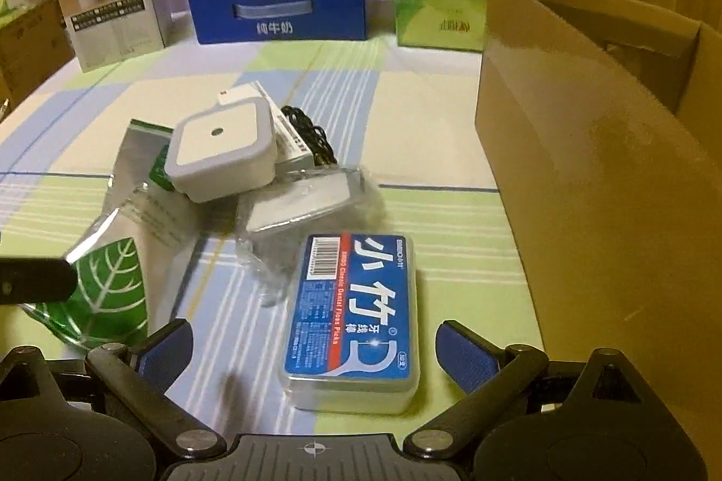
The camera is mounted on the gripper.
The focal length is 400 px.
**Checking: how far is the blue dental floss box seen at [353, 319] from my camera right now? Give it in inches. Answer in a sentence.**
Looking through the camera, the blue dental floss box seen at [353, 319] is about 6.3in away.

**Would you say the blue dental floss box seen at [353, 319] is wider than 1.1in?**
Yes

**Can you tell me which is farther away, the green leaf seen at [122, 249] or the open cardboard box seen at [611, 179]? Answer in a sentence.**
Measured from the camera, the farther of the green leaf seen at [122, 249] and the open cardboard box seen at [611, 179] is the green leaf.

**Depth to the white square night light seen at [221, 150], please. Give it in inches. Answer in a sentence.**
From the viewpoint of this photo, the white square night light seen at [221, 150] is 8.5in away.

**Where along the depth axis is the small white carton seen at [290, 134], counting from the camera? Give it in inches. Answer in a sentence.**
The small white carton seen at [290, 134] appears at a camera distance of 10.4in.

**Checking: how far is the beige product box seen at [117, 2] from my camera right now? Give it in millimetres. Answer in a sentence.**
The distance between the lens and the beige product box seen at [117, 2] is 428mm.

